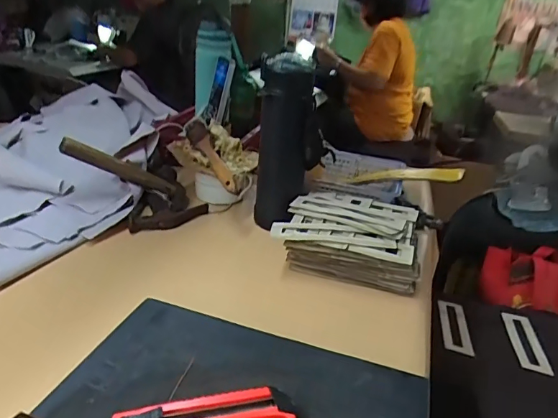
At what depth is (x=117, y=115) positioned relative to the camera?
909mm

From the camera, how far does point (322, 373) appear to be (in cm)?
39.2

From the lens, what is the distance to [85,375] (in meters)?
0.373

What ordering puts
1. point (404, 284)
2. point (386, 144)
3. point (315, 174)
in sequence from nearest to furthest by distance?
point (404, 284) < point (315, 174) < point (386, 144)

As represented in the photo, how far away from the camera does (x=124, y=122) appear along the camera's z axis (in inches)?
35.90

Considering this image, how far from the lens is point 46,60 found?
229.0 cm

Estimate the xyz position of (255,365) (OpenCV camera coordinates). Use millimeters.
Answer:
(-21, 142, 398)

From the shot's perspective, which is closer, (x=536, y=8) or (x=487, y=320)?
(x=487, y=320)

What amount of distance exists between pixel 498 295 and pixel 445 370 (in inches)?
14.24

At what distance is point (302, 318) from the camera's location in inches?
23.99

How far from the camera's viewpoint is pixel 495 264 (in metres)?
0.912

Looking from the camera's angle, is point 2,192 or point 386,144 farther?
point 386,144

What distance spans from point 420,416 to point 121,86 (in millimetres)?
929

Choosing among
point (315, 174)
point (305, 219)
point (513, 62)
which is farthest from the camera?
point (513, 62)

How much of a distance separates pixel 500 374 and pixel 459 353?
0.057 m

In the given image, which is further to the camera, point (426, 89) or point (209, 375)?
point (426, 89)

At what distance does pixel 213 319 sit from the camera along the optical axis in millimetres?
449

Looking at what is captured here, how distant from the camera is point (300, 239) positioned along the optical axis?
21.86 inches

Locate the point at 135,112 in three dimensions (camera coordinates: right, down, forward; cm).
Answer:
(-31.5, -21.3, 96.6)

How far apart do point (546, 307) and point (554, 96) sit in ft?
6.349

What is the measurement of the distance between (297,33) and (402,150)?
3.789 feet

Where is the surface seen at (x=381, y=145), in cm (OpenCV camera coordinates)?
(49.8, -30.9, 213.4)

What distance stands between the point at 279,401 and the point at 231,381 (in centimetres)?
5.3
